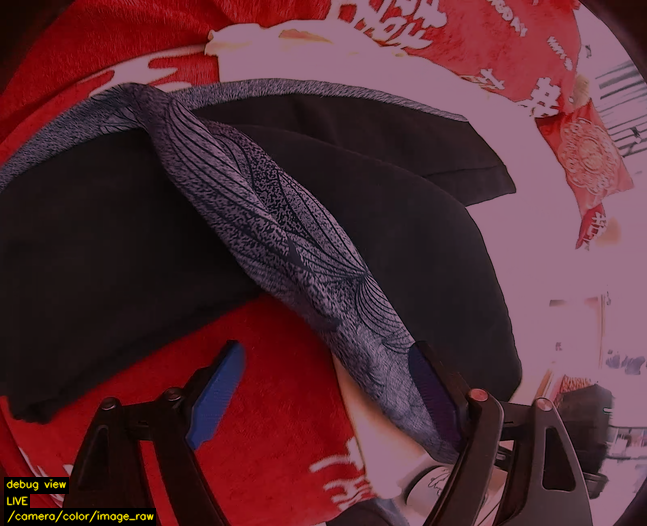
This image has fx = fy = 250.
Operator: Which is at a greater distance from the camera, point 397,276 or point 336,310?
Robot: Point 397,276.
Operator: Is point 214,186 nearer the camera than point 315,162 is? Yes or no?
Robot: Yes.
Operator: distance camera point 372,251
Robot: 12.7 cm.
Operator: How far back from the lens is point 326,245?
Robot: 10.7 cm.
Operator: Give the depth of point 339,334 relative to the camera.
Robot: 11.0 cm.
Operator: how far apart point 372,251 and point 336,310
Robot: 3.9 cm.
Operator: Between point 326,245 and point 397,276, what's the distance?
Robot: 4.9 cm.
